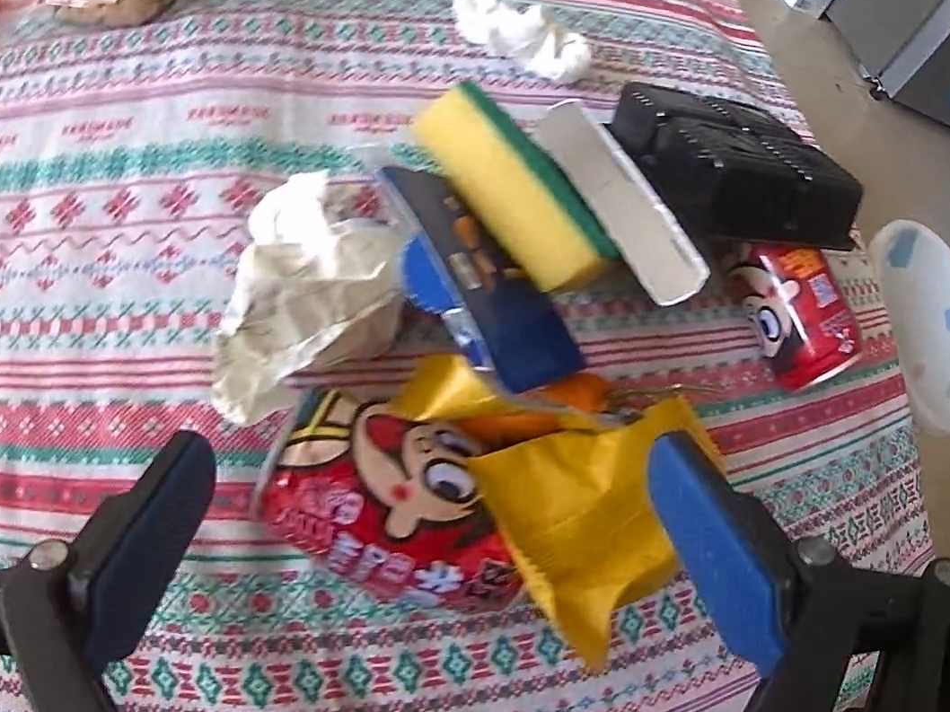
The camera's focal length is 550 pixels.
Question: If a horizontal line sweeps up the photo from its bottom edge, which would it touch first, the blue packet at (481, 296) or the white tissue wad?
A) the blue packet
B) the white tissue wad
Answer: A)

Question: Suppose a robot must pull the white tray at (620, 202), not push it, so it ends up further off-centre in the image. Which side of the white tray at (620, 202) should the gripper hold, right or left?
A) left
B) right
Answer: B)

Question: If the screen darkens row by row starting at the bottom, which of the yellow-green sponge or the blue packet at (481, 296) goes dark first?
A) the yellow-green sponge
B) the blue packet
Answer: B)

